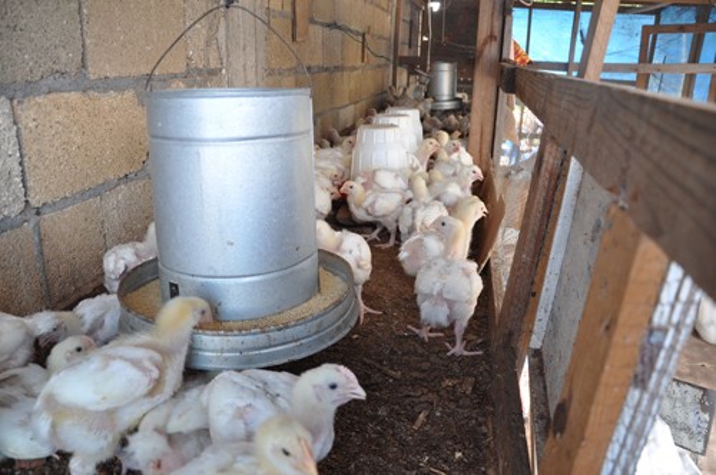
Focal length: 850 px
Q1. Depth to the galvanized metal feeder located at [238, 226], please.
A. 1.48 meters B. 2.10 meters
A1. A

Q2. Depth to the cinder block located at [79, 140], please.
A. 1.88 meters B. 3.12 meters C. 5.21 meters
A2. A

Q3. Depth to the feeder tray located at [252, 332], please.
A. 0.92 meters B. 1.47 meters
A3. B

Q4. Depth to the wooden beam located at [530, 251], please.
A. 16.05 meters B. 3.49 meters C. 1.63 meters D. 7.49 meters
A4. C

Q5. Depth to the spot at pixel [252, 391], please.
A. 2.23 meters B. 0.88 meters C. 3.55 meters D. 1.40 meters
A5. D

Q6. Depth to the spot at pixel [245, 143], please.
A. 1.44 meters B. 2.39 meters
A6. A

Q7. Let me know the depth of the spot at pixel [354, 352].
A. 1.84 meters B. 2.87 meters
A7. A

